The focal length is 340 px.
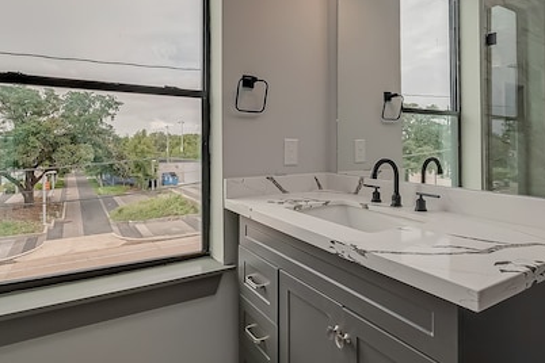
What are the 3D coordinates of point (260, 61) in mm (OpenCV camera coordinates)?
(-55, -567, 1551)

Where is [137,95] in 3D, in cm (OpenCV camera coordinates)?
(-58, -37, 142)

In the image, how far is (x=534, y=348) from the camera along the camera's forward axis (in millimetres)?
860

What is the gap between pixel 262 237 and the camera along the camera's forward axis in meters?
1.31

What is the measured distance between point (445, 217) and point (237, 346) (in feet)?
3.47

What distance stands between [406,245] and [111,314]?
1.11m

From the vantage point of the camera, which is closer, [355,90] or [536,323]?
[536,323]

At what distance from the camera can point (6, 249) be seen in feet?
4.15

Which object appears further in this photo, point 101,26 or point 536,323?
point 101,26

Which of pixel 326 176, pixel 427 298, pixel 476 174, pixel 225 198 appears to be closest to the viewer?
pixel 427 298

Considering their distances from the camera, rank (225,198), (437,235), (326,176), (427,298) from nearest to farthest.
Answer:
(427,298) → (437,235) → (225,198) → (326,176)

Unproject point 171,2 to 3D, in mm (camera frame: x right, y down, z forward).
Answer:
(-456, -812, 1458)

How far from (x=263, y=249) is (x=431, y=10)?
113 centimetres

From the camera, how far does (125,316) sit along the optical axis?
54.7 inches

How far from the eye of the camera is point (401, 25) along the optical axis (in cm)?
142

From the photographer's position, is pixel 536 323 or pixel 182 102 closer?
pixel 536 323

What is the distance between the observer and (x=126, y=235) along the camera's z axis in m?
1.48

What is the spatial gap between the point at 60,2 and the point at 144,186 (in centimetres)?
79

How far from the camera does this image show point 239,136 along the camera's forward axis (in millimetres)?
1540

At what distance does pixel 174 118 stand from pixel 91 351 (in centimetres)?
95

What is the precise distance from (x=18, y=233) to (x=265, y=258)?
904mm

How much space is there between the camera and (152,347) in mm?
1459

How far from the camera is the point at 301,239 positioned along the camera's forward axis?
3.43 ft
